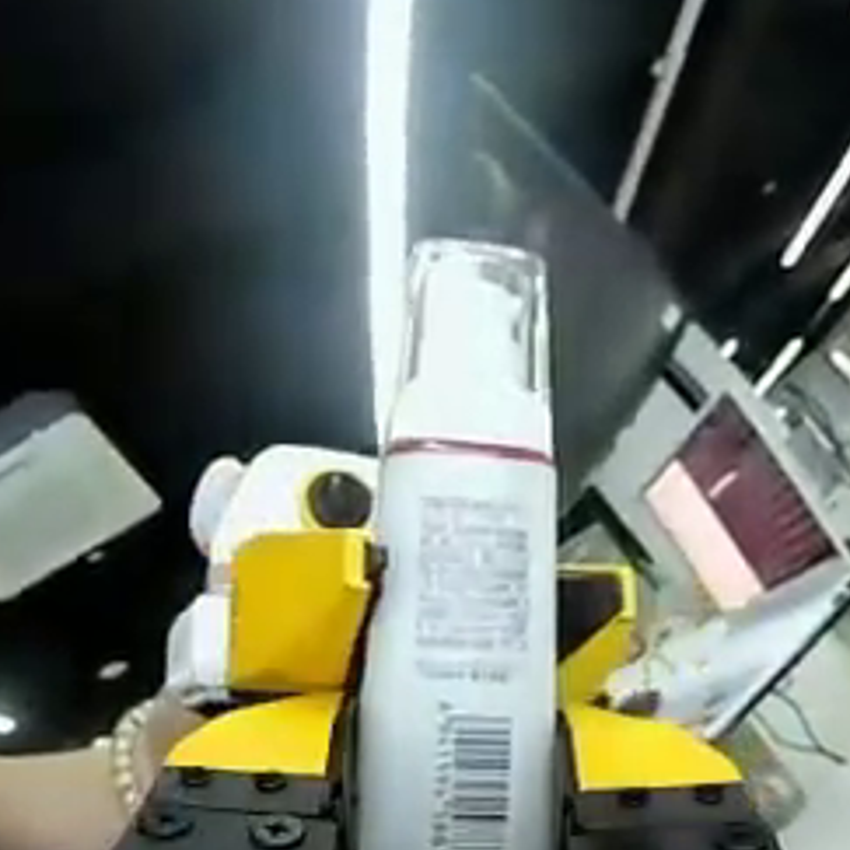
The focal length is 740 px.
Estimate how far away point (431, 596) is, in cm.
10.2
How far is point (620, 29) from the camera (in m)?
3.031
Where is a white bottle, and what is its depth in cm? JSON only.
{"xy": [456, 690], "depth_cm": 9.6}
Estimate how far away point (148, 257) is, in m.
2.511
